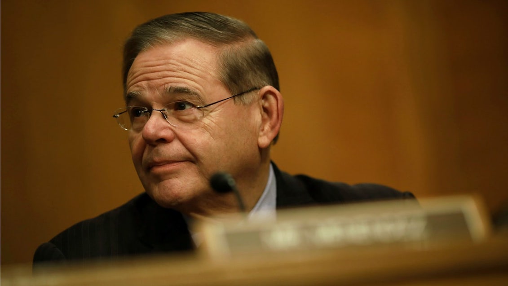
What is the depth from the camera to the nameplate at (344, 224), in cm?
273.0
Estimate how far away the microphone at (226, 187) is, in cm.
289.5
